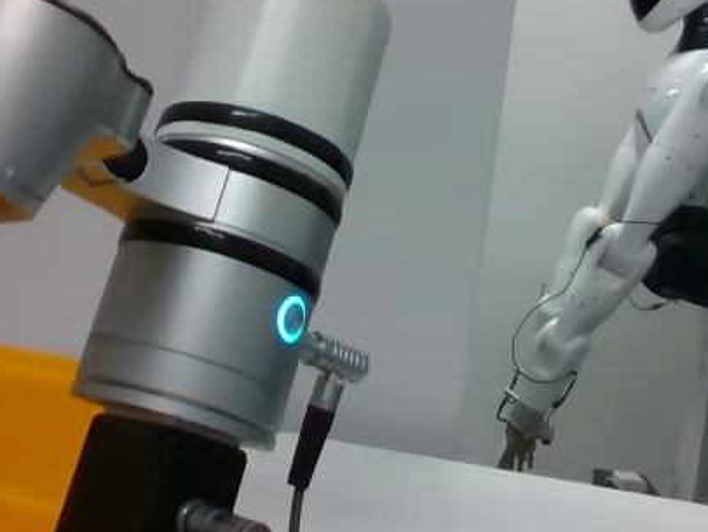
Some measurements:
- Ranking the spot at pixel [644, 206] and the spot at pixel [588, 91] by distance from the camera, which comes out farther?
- the spot at pixel [588, 91]
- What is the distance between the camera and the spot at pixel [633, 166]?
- ~6.8 ft
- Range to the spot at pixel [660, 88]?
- ~6.5 ft
